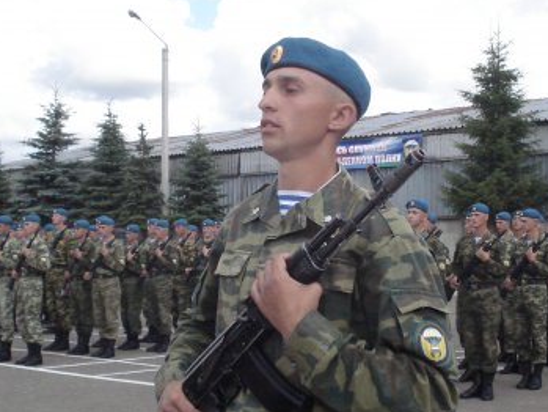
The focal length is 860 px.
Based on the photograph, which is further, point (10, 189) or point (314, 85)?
point (10, 189)

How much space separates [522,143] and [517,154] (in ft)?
2.00

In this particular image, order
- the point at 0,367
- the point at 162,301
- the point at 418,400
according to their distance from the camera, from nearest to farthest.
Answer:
the point at 418,400
the point at 0,367
the point at 162,301

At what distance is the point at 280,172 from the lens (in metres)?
2.54

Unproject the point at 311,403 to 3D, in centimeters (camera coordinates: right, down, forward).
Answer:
(9, 49, 216)

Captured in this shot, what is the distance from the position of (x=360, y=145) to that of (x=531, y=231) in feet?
56.8

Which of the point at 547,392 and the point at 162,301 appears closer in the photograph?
the point at 547,392

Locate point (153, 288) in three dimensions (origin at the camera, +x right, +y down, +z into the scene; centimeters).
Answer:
(-207, 141, 1486)

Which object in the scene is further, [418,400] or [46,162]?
[46,162]

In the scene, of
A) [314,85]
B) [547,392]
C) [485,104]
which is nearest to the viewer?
[314,85]

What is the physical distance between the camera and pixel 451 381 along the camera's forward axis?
2162 mm

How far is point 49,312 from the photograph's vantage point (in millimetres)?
16058

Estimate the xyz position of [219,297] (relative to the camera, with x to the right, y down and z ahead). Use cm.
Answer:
(-16, 27, 256)

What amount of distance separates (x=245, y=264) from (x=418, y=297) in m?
0.53

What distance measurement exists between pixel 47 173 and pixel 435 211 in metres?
13.6

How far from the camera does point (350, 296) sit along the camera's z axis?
2248 mm

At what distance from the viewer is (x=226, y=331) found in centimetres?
227

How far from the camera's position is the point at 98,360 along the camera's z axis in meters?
13.0

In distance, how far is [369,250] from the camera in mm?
2229

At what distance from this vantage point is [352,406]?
6.66 feet

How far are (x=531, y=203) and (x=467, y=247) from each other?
16.6 meters

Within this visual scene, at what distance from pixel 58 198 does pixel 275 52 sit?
29023 millimetres

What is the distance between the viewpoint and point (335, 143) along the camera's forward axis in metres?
2.58
